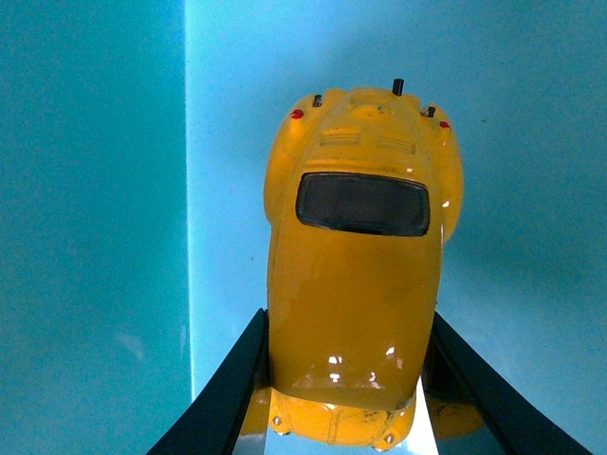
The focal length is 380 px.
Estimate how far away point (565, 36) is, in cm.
12.0
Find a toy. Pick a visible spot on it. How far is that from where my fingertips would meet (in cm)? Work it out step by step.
Where the fingertips would meet: pixel (336, 312), depth: about 10.2 cm
Toy: pixel (365, 177), depth: about 7.4 cm
Forward = object depth - fingertip depth = 7.4 - 10.2 = -2.8 cm
Right of the fingertips: about 0.3 cm
Down from the fingertips: about -3.2 cm
Straight-line distance = sqrt(forward^2 + right^2 + down^2) = sqrt((-2.8)^2 + 0.3^2 + (-3.2)^2) = 4.3 cm
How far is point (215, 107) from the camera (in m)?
0.156
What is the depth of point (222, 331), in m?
0.167
